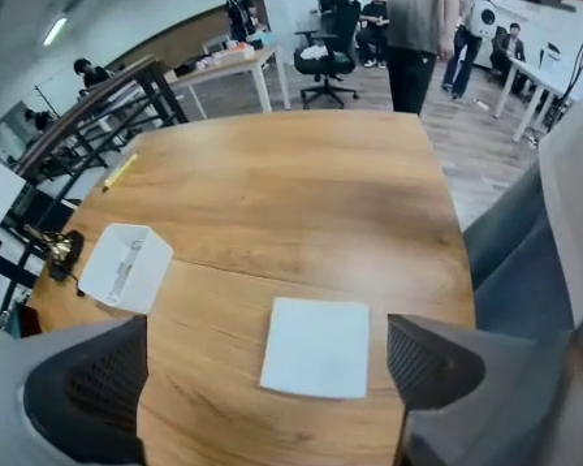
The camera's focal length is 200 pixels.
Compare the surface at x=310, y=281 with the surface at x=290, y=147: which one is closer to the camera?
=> surface at x=310, y=281
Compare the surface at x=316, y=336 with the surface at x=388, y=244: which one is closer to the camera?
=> surface at x=316, y=336
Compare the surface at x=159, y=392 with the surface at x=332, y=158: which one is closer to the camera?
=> surface at x=159, y=392
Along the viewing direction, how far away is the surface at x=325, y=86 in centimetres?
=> 181.7
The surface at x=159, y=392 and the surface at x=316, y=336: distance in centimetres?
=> 23.2
